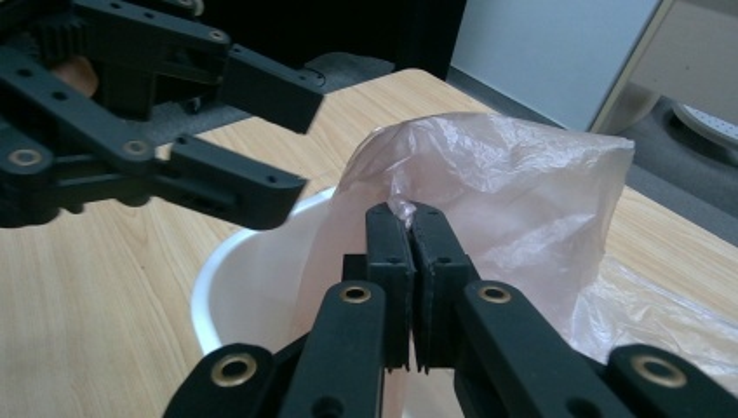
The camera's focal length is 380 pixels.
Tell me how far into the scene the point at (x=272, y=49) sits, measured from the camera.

1600 millimetres or so.

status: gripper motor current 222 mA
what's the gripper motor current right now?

222 mA

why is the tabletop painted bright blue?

it isn't, it's light wood-coloured

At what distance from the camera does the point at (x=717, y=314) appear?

Close to 326 millimetres.

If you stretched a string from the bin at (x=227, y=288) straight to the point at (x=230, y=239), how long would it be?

Somewhere around 20 millimetres.

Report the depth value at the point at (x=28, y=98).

That's 100 millimetres.

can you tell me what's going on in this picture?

a black gripper is pinching a thin plastic bag at a white round container on a wooden table, with another black gripper open at the left.

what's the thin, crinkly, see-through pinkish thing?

a plastic bag

